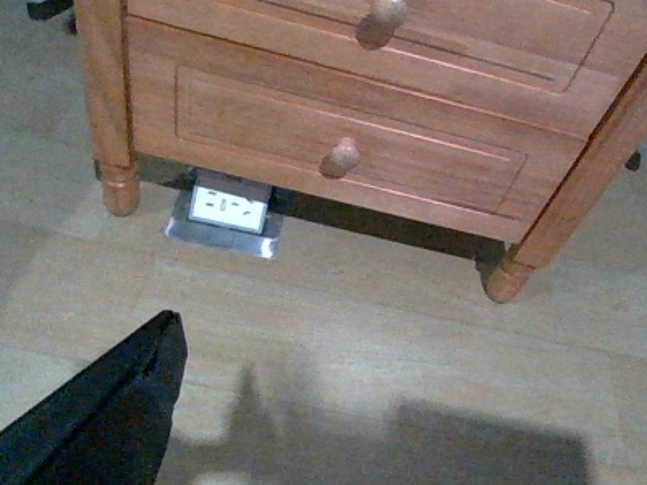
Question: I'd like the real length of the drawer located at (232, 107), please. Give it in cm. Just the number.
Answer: 36

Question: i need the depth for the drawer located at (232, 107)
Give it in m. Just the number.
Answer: 0.52

